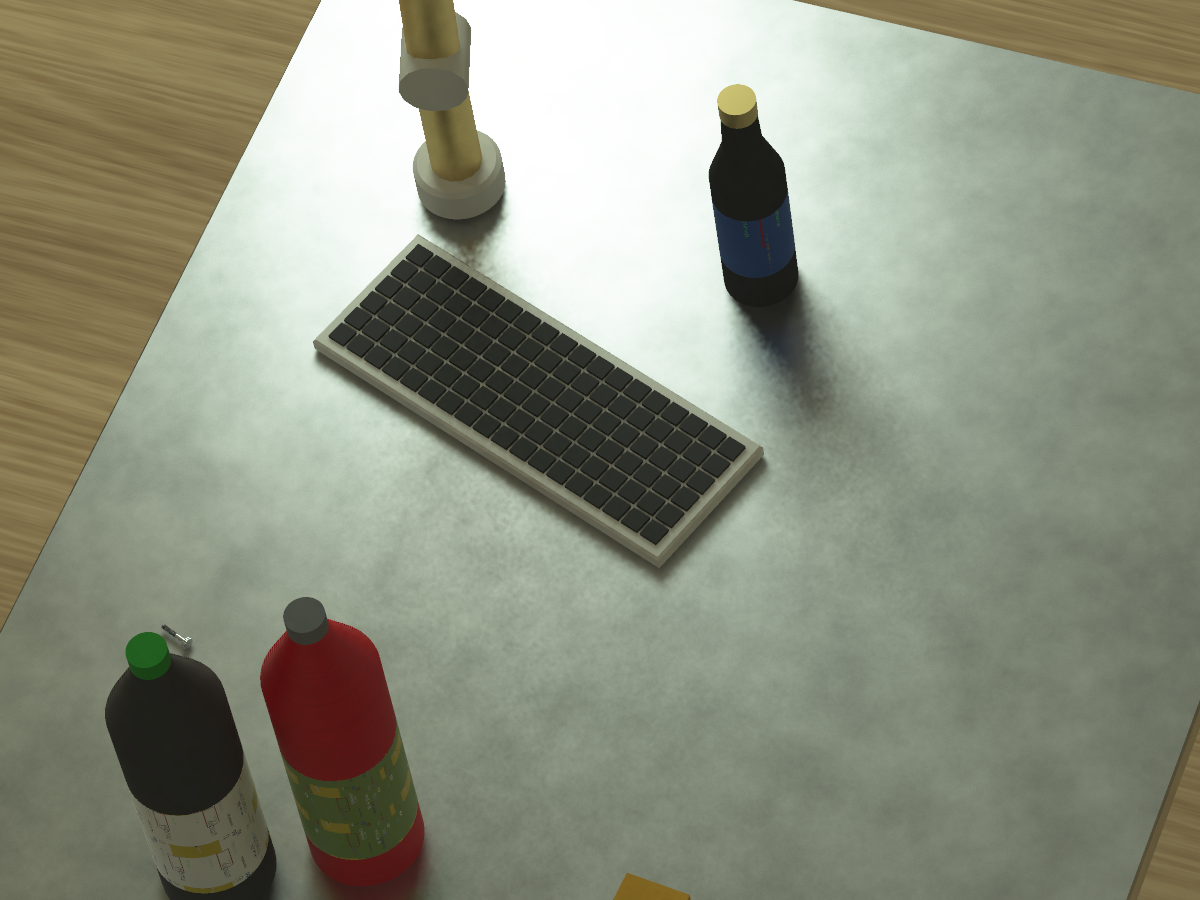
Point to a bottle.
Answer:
[751,206]

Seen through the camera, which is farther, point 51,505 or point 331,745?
point 51,505

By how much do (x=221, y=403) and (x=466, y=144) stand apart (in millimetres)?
286

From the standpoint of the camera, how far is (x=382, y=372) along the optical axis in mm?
4258

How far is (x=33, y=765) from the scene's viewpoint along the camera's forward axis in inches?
161.54

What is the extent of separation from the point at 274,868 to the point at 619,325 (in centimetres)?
55.0

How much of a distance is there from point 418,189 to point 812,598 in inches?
19.96

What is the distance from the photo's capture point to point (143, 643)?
3782 mm

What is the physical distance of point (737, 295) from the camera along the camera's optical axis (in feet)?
14.009

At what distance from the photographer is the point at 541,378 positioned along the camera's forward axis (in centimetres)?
423.5

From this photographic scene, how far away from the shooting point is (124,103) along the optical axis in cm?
549.0

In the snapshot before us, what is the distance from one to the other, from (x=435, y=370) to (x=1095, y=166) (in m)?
0.558

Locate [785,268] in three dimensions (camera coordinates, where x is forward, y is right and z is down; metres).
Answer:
(4.245, 0.147, -0.144)

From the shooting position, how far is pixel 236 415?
13.999 ft

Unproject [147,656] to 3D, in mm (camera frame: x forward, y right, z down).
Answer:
(3775, -318, 145)

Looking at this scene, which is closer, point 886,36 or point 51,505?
point 886,36

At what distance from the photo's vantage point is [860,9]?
545.7cm

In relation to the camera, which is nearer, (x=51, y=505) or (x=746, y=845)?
(x=746, y=845)
